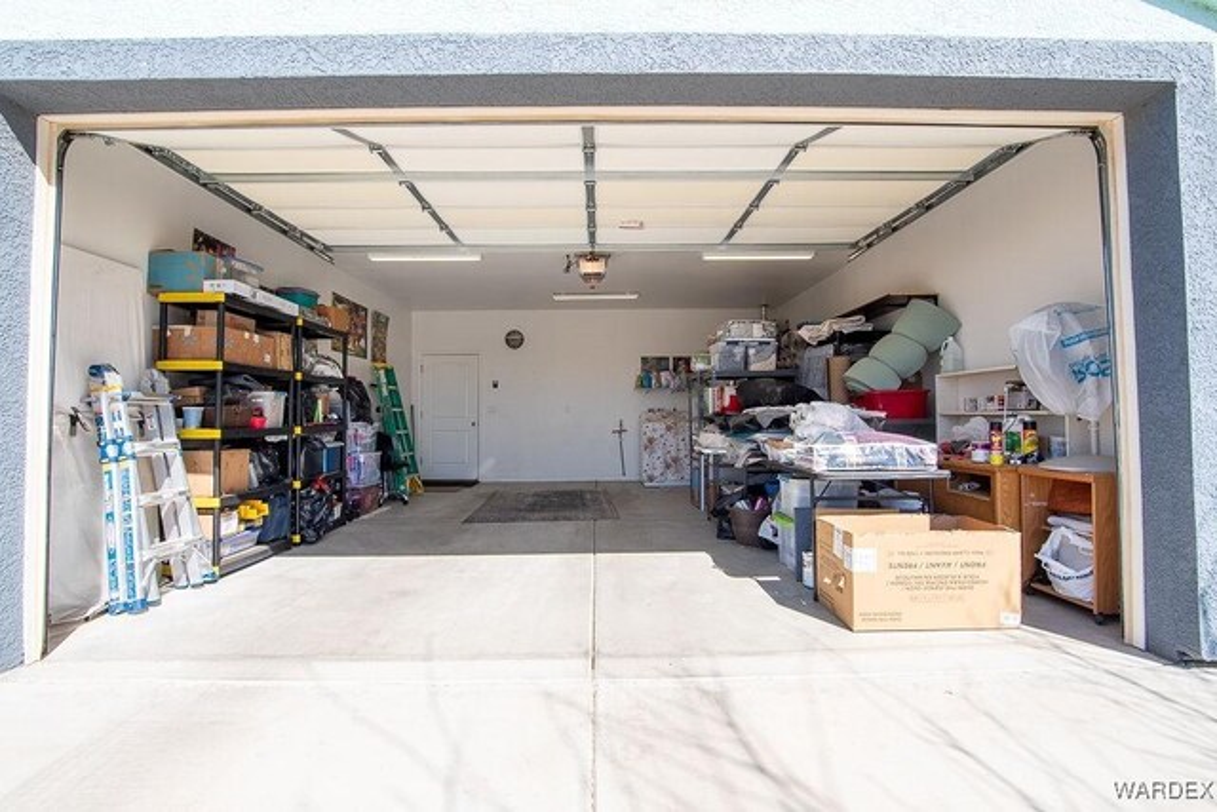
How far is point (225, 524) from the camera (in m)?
4.03
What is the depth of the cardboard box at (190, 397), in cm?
395.1
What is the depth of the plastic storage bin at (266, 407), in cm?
457.8
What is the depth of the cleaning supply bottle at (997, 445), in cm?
361.3
